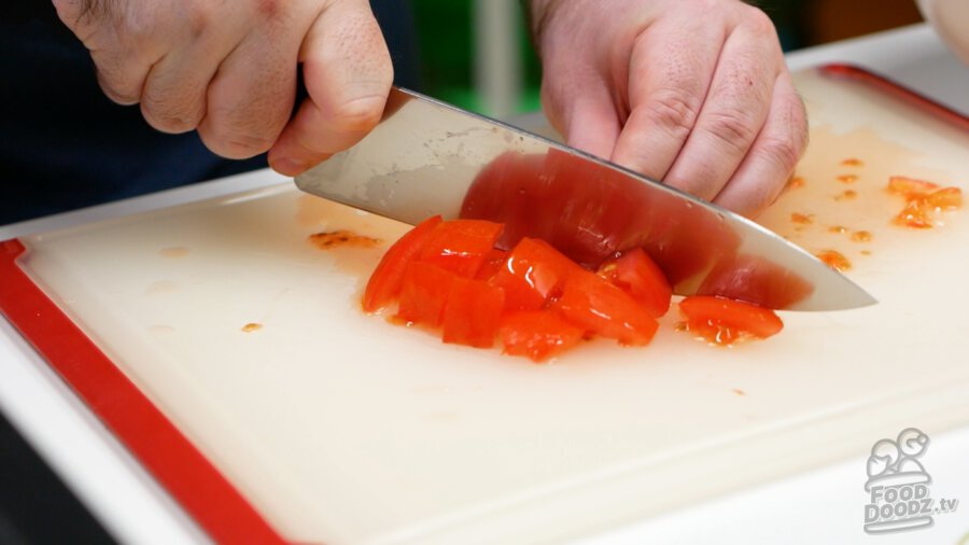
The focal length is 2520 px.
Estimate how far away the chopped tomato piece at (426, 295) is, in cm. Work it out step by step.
Edges: (433, 264), (415, 324)
True span ≈ 2.0 cm
Span in the image = √((433 − 415)² + (324 − 264)²) = 63 px
Depth = focal length × true span / span in the image = 2520 × 2.0 / 63 = 80.0 cm
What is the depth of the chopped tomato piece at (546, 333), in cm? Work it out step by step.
Edges: (498, 336), (585, 336)
True span ≈ 2.7 cm
Span in the image = 585 − 498 = 87 px
Depth = focal length × true span / span in the image = 2520 × 2.7 / 87 = 78.2 cm
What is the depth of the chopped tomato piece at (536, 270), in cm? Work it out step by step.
Edges: (557, 250), (506, 310)
True span ≈ 2.5 cm
Span in the image = √((557 − 506)² + (310 − 250)²) = 79 px
Depth = focal length × true span / span in the image = 2520 × 2.5 / 79 = 79.7 cm
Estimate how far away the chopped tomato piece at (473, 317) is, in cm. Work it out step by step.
Edges: (478, 280), (467, 346)
True span ≈ 2.1 cm
Span in the image = √((478 − 467)² + (346 − 280)²) = 67 px
Depth = focal length × true span / span in the image = 2520 × 2.1 / 67 = 79.0 cm
